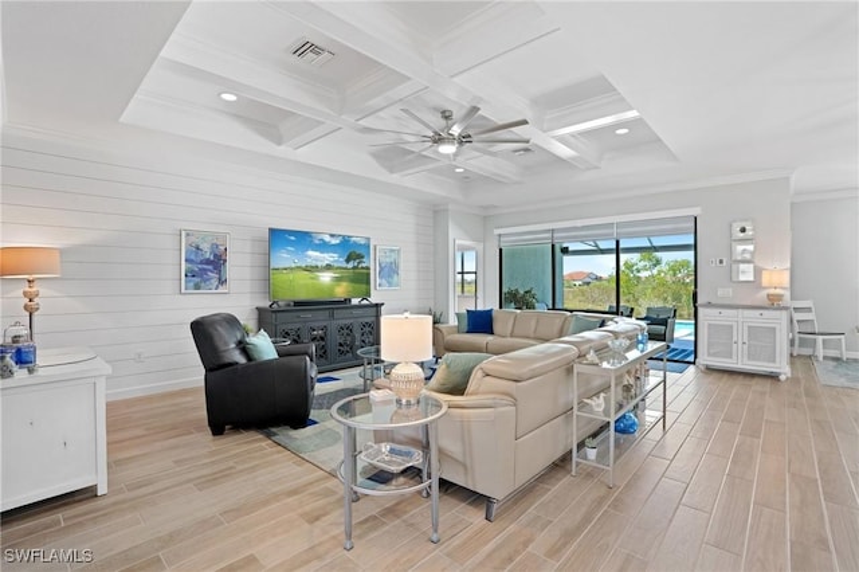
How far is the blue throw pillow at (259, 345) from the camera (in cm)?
371.1
